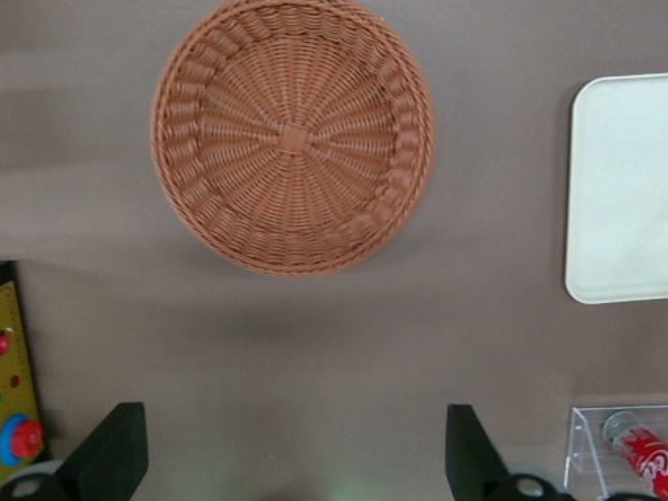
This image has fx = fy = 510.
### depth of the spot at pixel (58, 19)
54.5 cm.

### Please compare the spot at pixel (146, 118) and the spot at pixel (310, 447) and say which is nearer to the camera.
The spot at pixel (146, 118).

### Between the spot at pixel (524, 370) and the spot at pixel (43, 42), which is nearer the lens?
The spot at pixel (43, 42).

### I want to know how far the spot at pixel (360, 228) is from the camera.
57.3 cm.

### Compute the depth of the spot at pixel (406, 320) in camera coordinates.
63.3 cm.

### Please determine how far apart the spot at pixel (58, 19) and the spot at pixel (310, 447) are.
59.3 cm.

